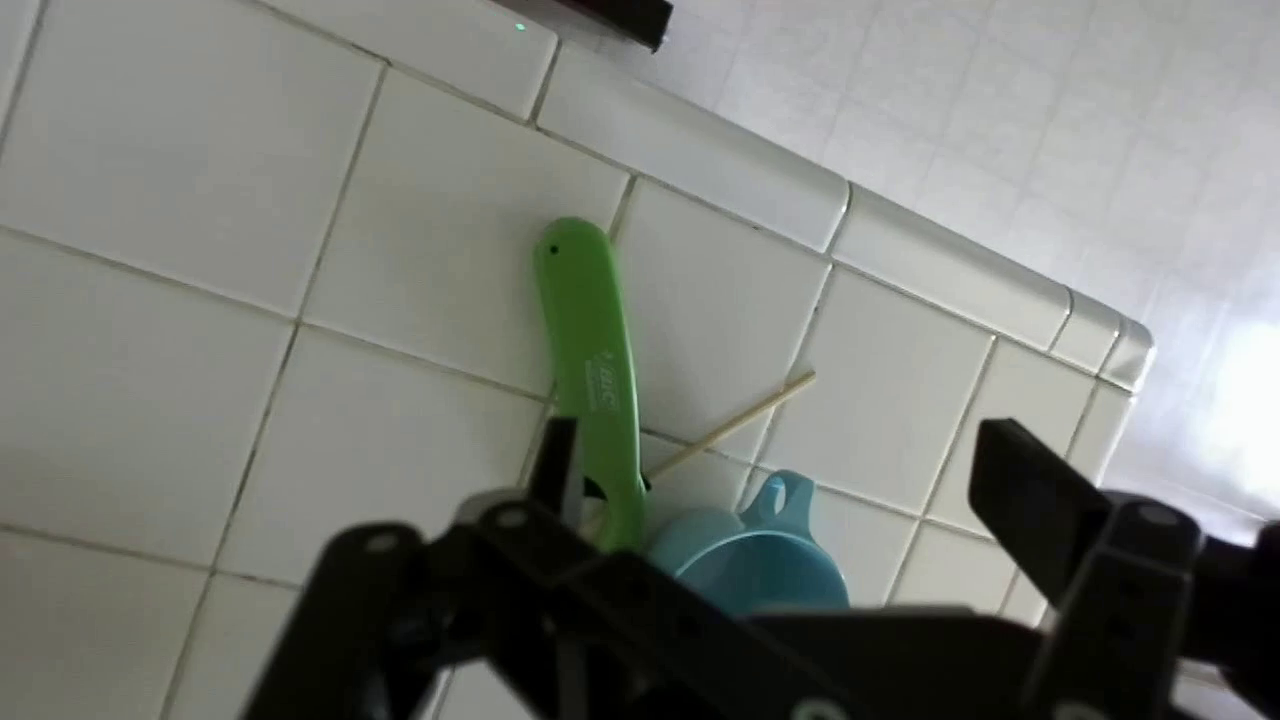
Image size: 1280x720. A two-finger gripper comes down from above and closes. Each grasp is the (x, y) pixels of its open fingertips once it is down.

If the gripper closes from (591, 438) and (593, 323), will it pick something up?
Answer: No

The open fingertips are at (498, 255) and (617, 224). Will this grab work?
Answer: No

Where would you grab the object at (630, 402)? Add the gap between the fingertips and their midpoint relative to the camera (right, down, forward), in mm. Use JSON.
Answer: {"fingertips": [[532, 392], [648, 367]], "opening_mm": 55, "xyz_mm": [-24, 8, 339]}

